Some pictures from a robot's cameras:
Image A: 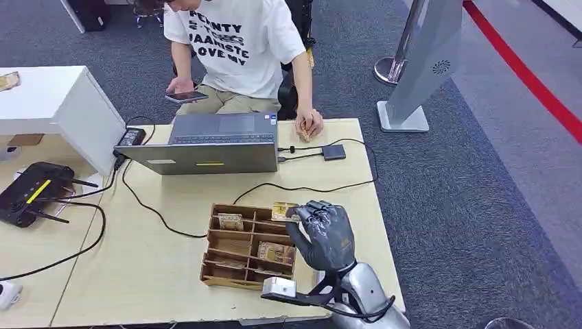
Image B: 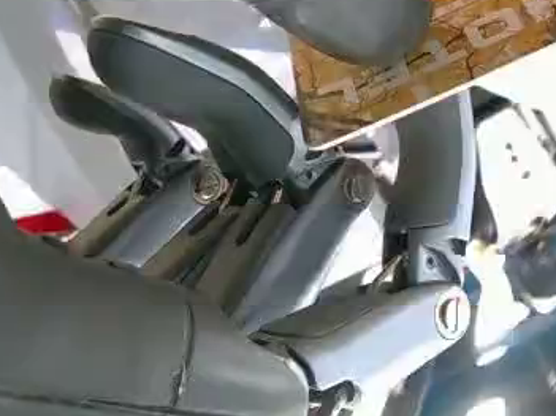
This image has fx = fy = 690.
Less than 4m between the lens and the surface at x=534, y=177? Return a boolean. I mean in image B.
true

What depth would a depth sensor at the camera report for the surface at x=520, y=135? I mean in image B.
1.89m

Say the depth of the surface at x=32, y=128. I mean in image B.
1.41m

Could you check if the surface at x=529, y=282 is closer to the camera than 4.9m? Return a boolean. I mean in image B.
true

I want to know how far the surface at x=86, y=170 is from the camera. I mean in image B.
1.50m

